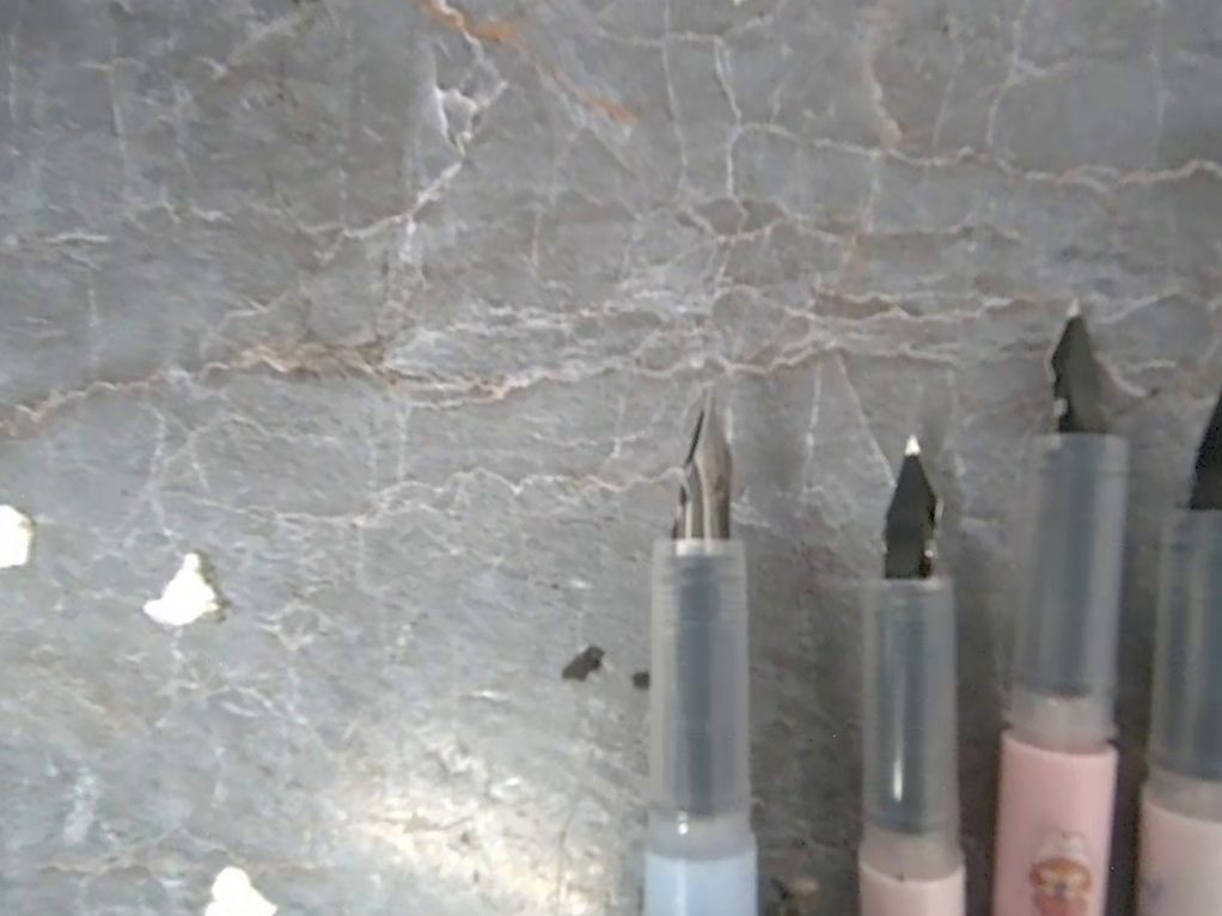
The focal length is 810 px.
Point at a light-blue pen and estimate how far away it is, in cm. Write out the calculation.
Pixel: (697, 825)
Endpoints: (647, 840), (753, 840)
Apparent size = 753 - 647 = 106 px
Physical size ≈ 1.2 cm
Distance = focal length · physical size / apparent size = 810 · 1.2 / 106 = 9.2 cm
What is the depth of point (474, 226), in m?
0.106
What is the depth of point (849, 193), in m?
0.099
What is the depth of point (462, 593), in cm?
10.7
